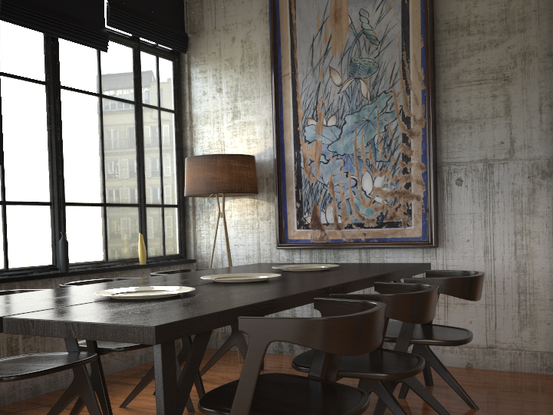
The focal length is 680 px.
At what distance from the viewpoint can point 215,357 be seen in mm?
5892

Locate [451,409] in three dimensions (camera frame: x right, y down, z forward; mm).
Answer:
(1247, 1439, 4829)

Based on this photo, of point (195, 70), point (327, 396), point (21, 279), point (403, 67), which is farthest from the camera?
point (195, 70)

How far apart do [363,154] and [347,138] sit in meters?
0.23

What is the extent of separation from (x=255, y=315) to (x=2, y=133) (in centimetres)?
335

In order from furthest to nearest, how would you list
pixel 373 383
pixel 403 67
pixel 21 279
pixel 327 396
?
pixel 403 67, pixel 21 279, pixel 373 383, pixel 327 396

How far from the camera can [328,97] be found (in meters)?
6.80

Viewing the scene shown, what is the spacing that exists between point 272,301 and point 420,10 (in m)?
4.13

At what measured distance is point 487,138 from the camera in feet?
20.2

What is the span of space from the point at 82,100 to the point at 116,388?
8.61 feet

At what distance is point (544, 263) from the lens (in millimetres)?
5918

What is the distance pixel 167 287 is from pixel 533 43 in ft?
13.2

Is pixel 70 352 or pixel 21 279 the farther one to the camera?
pixel 21 279

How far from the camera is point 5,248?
5375mm

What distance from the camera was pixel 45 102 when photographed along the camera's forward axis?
5.85m

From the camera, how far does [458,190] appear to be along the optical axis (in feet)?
20.6

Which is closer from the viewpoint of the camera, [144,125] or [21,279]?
[21,279]

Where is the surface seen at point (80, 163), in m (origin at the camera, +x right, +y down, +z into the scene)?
(-1.80, -0.41, 6.18)

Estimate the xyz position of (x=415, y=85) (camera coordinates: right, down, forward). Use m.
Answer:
(1.27, -1.12, 6.40)

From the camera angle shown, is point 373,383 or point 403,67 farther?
point 403,67

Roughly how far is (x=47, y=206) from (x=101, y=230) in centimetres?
70

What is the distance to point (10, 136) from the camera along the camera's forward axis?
18.0ft

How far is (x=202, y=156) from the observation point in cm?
664
